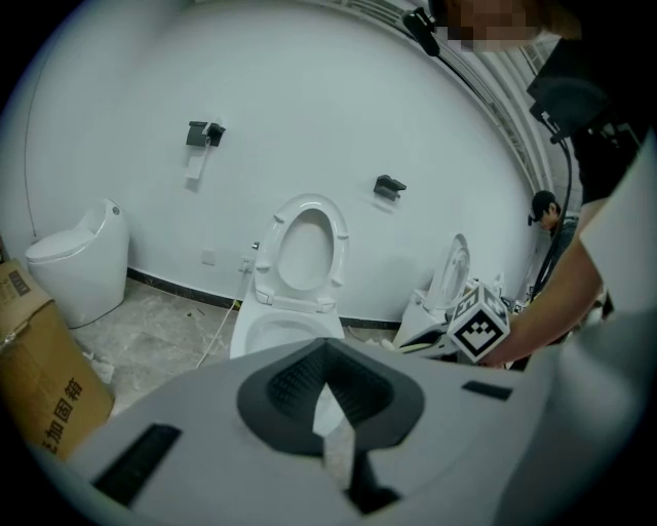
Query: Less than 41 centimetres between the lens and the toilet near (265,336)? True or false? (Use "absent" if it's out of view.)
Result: False.
